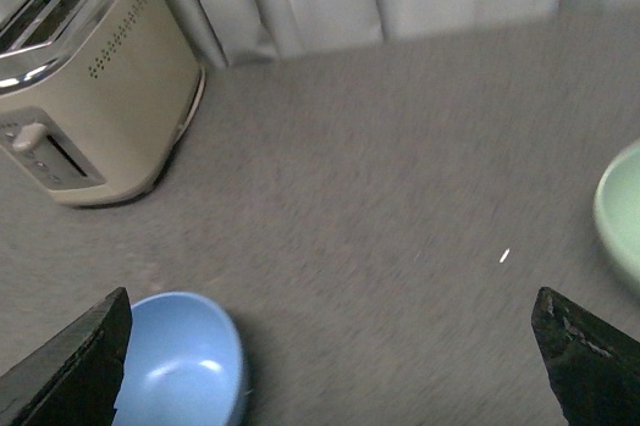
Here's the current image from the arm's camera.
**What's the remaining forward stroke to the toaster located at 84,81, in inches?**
Approximately 14.1 inches.

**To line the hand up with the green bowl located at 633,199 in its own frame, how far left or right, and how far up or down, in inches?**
Right 8.9 inches, then down 3.8 inches.

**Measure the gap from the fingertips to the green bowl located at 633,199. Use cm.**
Approximately 31.6 centimeters.

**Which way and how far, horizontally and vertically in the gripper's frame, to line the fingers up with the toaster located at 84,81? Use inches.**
Left 7.5 inches, then down 2.6 inches.

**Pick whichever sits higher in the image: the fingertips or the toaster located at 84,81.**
The toaster located at 84,81.

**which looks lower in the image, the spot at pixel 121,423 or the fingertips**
The spot at pixel 121,423.

